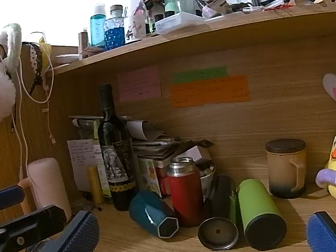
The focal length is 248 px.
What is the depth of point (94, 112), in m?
0.720
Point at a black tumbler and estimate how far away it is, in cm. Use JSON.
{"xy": [218, 219], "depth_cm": 37.0}
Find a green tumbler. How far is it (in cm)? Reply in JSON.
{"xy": [260, 213], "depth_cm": 35.3}
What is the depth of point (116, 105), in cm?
74.2
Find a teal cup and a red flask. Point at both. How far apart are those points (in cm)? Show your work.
Teal cup: at (151, 215), depth ~ 42.8 cm
Red flask: at (184, 190), depth ~ 44.8 cm
Difference across the image ~ 7.1 cm
Depth difference = 44.8 - 42.8 = 2.0 cm
Distance = sqrt(difference across the image**2 + depth difference**2) = sqrt(7.1**2 + 2.0**2) = 7.4 cm
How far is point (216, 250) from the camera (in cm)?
38.0
